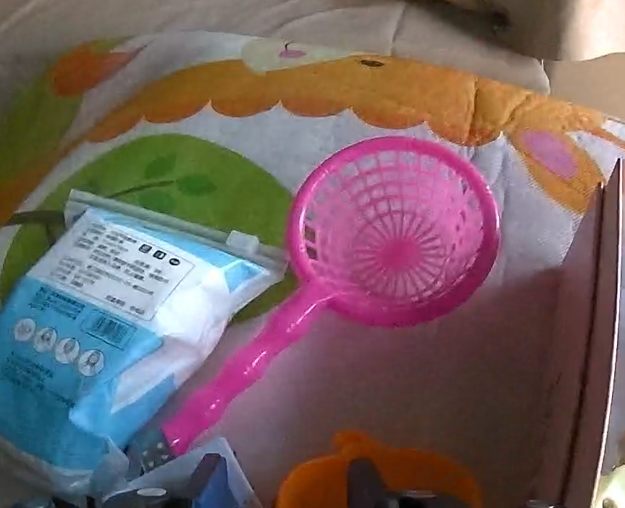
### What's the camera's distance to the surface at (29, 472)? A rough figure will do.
approximately 152 mm

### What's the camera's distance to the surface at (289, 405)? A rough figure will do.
approximately 191 mm

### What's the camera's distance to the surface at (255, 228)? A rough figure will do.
approximately 245 mm

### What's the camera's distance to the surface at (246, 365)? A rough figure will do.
approximately 186 mm

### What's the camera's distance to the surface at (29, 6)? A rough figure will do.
approximately 678 mm

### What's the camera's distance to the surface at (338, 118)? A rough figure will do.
approximately 288 mm

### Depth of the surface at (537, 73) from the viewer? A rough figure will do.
approximately 497 mm

